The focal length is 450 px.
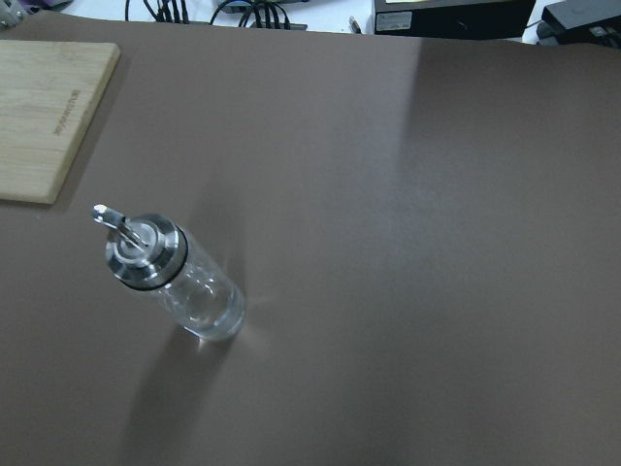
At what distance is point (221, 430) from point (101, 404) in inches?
4.73

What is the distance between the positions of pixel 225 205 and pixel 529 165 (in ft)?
1.087

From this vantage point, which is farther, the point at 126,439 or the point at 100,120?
the point at 100,120

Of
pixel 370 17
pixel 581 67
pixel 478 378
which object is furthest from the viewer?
pixel 370 17

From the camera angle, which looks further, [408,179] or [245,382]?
[408,179]

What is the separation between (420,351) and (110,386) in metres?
0.296

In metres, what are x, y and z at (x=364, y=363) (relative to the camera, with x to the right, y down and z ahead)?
(0.049, 0.122, 0.414)

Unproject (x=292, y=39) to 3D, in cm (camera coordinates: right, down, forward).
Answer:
(-2.5, -25.3, 59.1)

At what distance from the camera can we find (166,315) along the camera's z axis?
453mm

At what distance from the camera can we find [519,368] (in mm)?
399

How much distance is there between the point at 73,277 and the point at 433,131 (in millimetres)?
427

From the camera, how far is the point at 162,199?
0.510 metres

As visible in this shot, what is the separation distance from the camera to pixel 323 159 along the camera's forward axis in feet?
1.671

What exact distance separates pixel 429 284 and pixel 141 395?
29.4 centimetres

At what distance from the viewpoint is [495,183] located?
475 millimetres

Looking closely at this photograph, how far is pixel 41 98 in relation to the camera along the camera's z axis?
572 mm

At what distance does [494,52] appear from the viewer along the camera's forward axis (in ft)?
1.794

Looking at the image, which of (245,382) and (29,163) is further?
(29,163)

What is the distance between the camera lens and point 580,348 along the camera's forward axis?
401 mm

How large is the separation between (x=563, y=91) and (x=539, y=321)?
0.902ft

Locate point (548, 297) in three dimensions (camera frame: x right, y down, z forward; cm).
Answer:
(22.3, 6.2, 42.1)

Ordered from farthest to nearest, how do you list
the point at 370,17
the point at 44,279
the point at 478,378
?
1. the point at 370,17
2. the point at 44,279
3. the point at 478,378

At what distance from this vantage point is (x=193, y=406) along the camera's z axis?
1.357 ft
